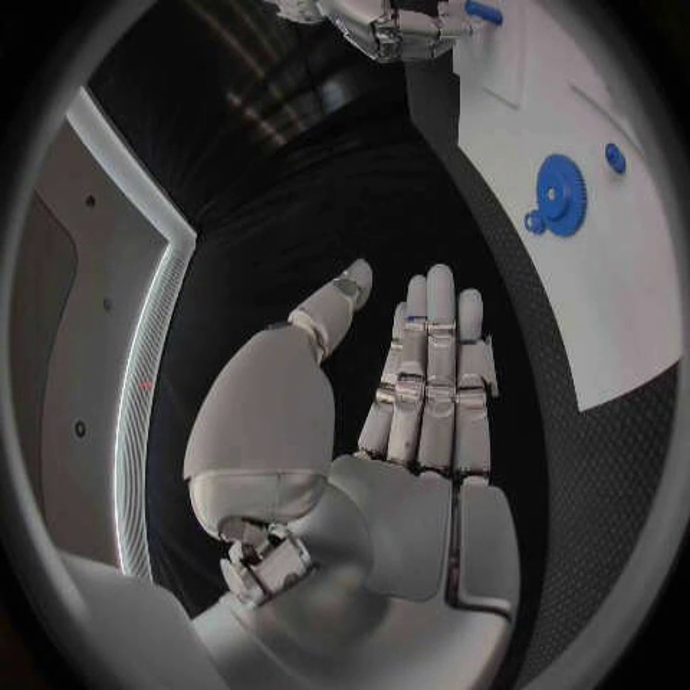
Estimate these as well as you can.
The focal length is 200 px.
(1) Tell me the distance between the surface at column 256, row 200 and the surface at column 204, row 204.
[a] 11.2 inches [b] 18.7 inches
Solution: [b]
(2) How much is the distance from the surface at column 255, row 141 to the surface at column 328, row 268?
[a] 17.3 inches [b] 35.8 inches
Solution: [b]
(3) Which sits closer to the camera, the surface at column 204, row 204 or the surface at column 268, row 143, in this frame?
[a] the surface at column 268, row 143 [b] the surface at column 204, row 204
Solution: [a]
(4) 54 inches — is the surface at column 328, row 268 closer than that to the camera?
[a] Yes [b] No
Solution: [a]
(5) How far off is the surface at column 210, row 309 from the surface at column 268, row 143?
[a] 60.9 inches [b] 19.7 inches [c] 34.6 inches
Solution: [c]
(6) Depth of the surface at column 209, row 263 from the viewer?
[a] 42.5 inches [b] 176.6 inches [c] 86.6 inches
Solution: [a]
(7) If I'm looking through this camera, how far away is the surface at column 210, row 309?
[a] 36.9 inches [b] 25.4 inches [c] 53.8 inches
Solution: [a]
